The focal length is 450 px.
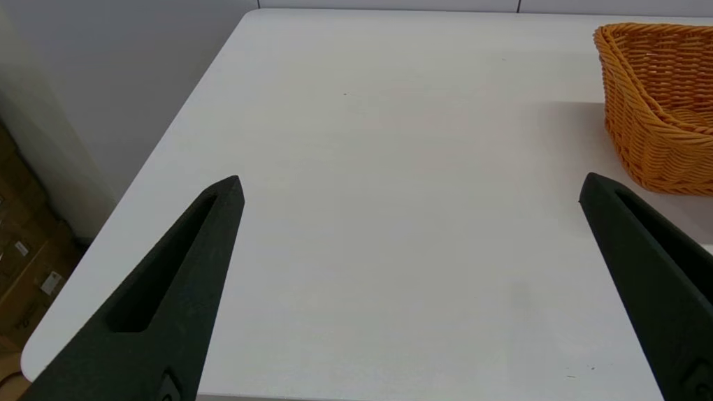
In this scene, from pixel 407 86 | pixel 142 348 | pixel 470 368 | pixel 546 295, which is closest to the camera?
pixel 142 348

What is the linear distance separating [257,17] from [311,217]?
16.75 inches

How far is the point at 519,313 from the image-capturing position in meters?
0.305

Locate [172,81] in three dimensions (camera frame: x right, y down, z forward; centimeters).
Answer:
(-32.0, -20.8, 81.1)

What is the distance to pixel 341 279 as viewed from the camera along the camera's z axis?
33.1 cm

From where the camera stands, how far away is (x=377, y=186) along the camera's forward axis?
0.402 metres

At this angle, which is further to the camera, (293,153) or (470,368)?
(293,153)

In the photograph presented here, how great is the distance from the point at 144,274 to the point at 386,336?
23.5 cm

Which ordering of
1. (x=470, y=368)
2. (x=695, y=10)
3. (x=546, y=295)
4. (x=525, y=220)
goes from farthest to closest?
(x=695, y=10)
(x=525, y=220)
(x=546, y=295)
(x=470, y=368)

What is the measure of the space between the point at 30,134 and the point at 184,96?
40.7cm

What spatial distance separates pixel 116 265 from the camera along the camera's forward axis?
1.131 ft

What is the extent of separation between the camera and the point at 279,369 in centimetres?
28.3

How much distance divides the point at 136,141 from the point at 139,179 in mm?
563

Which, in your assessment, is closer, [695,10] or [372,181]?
[372,181]

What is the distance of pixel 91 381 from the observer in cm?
6.4

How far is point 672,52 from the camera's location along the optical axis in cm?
43.4

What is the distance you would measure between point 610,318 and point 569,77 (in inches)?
13.64

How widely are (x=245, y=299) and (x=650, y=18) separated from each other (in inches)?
28.67

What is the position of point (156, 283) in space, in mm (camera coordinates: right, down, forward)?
(-36, 15, 85)

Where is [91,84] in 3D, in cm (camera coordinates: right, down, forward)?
(-46.9, -20.5, 83.0)

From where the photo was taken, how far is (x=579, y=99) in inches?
19.77

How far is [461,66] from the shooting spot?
0.560 metres

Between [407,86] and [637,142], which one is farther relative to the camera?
[407,86]
